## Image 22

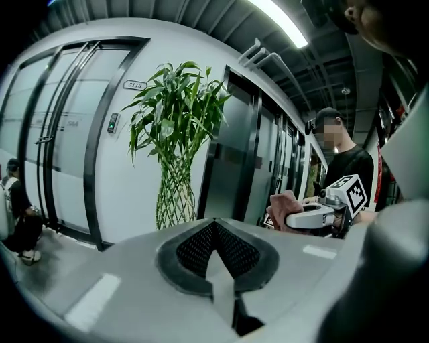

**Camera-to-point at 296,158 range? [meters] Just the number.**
2.13

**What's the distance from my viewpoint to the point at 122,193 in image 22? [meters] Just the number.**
0.74

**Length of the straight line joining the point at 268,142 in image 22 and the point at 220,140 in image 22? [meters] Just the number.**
1.04

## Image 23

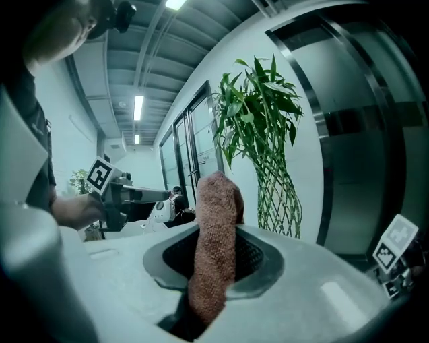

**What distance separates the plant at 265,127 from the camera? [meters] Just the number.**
0.52

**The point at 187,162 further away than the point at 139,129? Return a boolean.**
false

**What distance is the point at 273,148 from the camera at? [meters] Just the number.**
0.50

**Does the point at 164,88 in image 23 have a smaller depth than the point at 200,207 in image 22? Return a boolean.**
false

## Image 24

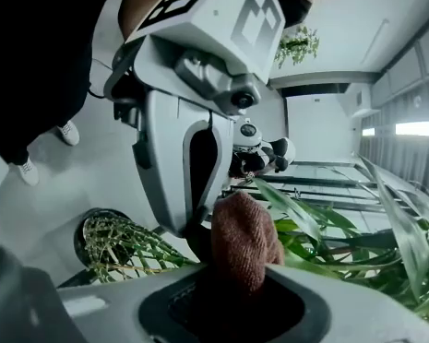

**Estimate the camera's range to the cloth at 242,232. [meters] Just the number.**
0.08

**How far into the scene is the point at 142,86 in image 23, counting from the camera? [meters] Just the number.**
1.66

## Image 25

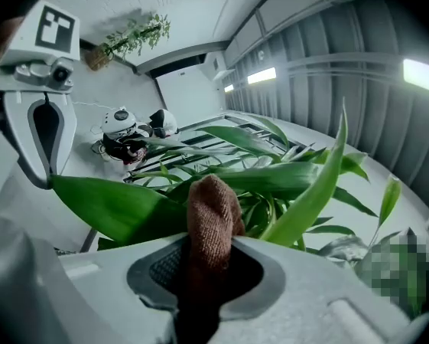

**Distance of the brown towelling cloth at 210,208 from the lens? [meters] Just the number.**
0.09

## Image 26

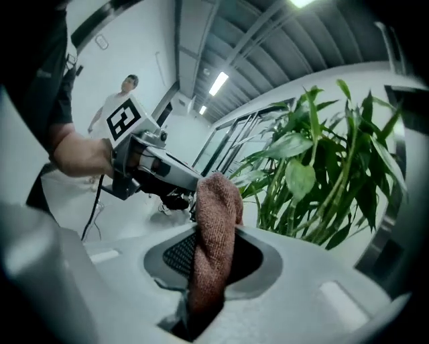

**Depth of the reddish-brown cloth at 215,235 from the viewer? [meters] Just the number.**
0.07

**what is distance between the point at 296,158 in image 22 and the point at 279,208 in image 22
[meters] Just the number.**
2.81

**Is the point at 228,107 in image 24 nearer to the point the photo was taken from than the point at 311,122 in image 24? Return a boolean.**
true

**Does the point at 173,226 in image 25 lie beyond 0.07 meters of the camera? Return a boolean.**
true

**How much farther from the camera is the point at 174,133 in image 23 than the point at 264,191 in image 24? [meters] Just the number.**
2.43

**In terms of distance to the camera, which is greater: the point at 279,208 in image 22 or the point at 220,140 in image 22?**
point at 220,140 in image 22

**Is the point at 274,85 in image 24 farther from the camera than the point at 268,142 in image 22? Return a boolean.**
true

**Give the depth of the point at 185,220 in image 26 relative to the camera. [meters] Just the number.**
1.89

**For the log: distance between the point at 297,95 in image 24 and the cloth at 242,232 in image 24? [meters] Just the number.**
5.84

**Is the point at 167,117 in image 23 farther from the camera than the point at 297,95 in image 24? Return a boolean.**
false

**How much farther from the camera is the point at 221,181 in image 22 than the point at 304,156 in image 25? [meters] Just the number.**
1.09

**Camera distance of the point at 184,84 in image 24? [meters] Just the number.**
0.08

